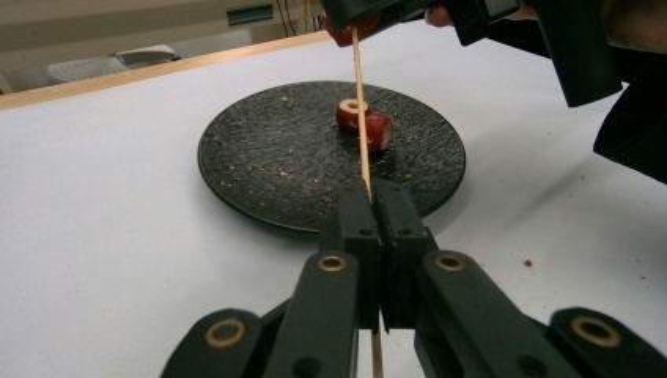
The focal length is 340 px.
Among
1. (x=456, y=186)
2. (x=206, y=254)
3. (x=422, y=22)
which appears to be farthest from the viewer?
(x=422, y=22)

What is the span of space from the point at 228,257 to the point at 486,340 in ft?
0.604

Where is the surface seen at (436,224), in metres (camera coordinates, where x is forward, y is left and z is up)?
(0.239, -0.072, -0.025)

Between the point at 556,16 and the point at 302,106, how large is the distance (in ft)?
0.697

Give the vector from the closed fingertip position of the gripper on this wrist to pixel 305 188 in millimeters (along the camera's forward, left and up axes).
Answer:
(133, 30, 8)

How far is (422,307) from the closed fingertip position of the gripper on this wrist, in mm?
44

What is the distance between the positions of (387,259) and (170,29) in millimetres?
1174

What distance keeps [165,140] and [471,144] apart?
0.277m

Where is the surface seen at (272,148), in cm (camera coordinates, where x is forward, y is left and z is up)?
(28.1, 5.0, 3.3)

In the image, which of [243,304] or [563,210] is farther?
[563,210]

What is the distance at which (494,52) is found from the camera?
0.499 metres

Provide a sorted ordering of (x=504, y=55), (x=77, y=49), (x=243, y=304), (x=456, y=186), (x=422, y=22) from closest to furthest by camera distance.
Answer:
1. (x=243, y=304)
2. (x=456, y=186)
3. (x=504, y=55)
4. (x=422, y=22)
5. (x=77, y=49)

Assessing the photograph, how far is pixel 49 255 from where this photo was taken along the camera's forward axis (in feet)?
0.678

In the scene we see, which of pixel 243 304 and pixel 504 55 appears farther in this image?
pixel 504 55

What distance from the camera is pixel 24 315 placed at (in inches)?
7.02

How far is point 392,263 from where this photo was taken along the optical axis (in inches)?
3.15

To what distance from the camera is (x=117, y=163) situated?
27.8cm

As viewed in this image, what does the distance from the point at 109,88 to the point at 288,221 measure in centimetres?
30.6

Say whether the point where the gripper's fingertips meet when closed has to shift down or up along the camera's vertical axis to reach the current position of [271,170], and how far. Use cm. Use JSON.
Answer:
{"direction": "up", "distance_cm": 2.1}

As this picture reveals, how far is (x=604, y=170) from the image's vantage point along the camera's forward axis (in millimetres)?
290

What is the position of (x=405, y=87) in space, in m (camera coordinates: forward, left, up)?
(0.405, -0.084, 0.121)

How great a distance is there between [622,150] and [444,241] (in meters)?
0.116

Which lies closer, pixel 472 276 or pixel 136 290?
pixel 472 276

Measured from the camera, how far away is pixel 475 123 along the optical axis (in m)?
0.344

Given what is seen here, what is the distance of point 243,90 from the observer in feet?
1.244

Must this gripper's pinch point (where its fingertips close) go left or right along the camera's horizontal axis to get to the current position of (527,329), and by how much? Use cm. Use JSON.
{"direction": "right", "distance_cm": 2.0}

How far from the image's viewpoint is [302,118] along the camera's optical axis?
1.036ft
